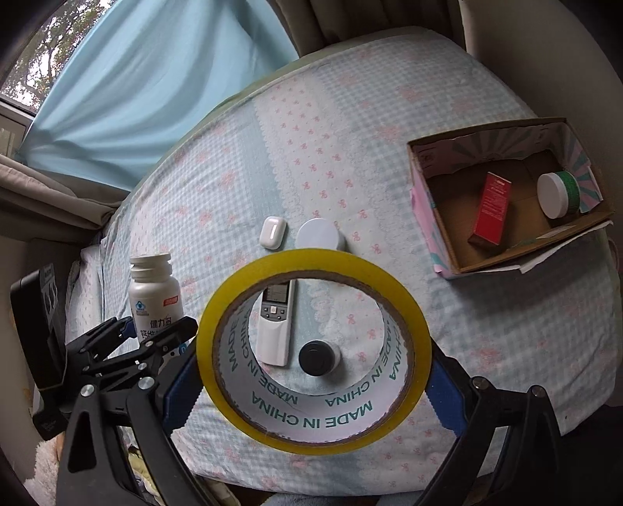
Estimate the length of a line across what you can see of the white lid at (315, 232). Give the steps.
Actual span ~ 6.9 cm
Endpoints: (297, 232), (341, 234)
Span in pixels = sqrt((341 - 297)**2 + (234 - 232)**2) = 44 px
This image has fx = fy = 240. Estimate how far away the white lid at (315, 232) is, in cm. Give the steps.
Depth = focal length * actual span / span in pixels = 240 * 6.9 / 44 = 37.6 cm
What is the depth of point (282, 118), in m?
0.47
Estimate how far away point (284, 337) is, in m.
0.38
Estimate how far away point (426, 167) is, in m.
0.30
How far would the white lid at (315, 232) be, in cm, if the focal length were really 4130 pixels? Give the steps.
Depth = focal length * actual span / span in pixels = 4130 * 6.9 / 44 = 647.7 cm
